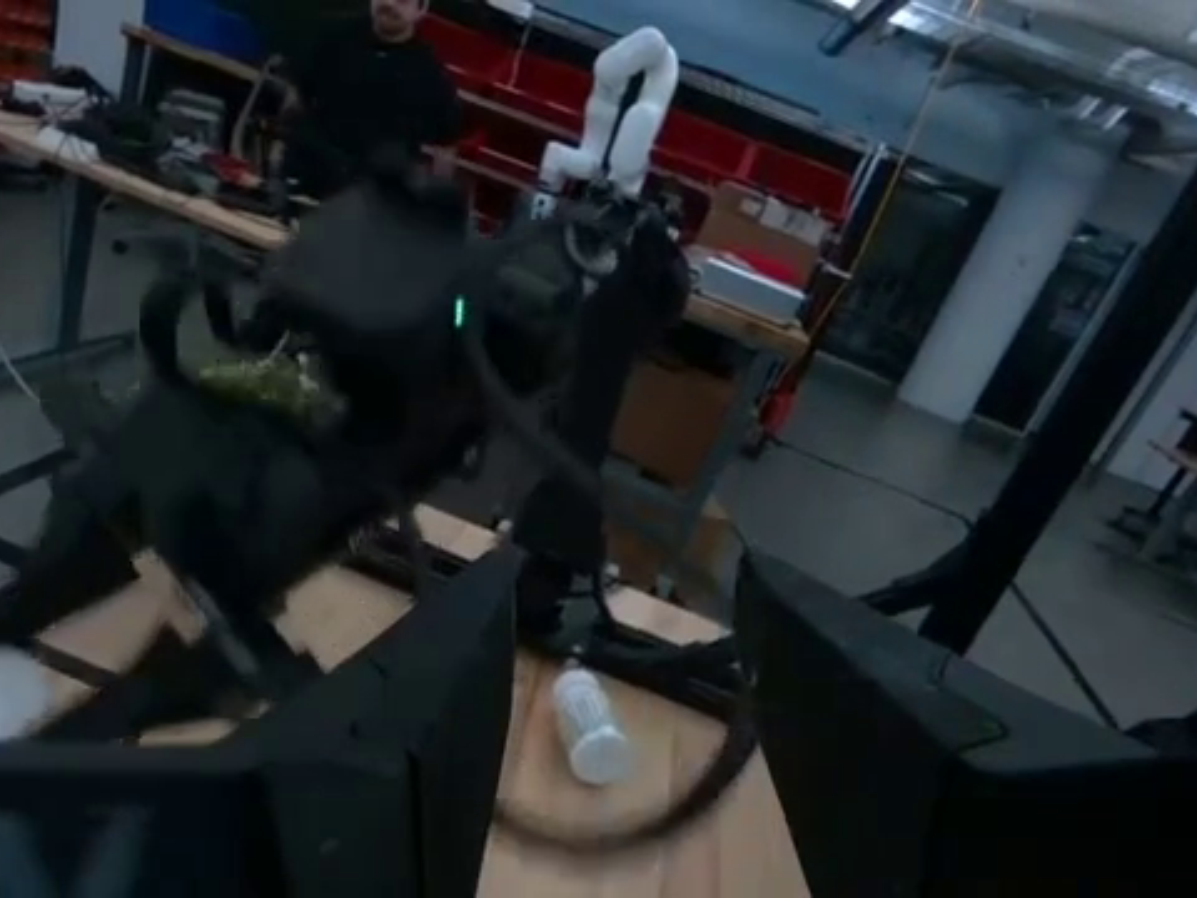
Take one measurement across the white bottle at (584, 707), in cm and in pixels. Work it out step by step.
Actual size ≈ 11.0 cm
Edges: (570, 665), (609, 783)
Size in the image = √((609 - 570)² + (783 - 665)²) = 124 px
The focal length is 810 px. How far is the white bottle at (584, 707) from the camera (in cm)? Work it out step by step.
Distance from the camera = focal length · actual size / size in the image = 810 · 11.0 / 124 = 71.9 cm
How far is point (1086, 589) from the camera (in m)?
4.524
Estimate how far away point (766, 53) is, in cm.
517.6
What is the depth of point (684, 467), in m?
2.707
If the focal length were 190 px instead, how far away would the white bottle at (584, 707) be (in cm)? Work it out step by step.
Distance from the camera = focal length · actual size / size in the image = 190 · 11.0 / 124 = 16.9 cm
